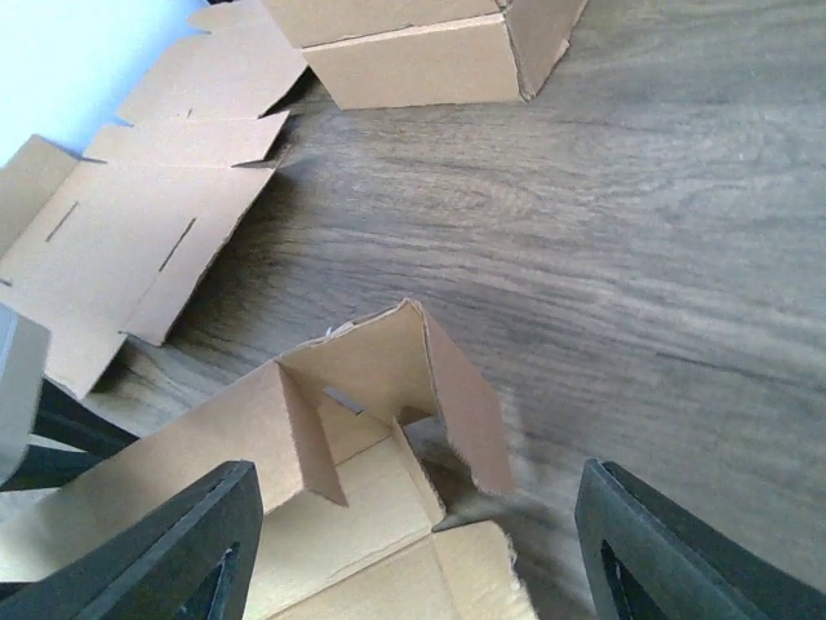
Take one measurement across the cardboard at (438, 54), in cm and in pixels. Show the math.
Physical span ≈ 20.1 cm
Edges: (308, 61), (567, 48)
Span in pixels = √((567 - 308)² + (61 - 48)²) = 259 px
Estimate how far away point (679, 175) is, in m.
0.265
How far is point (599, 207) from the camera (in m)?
0.277
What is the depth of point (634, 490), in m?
0.078
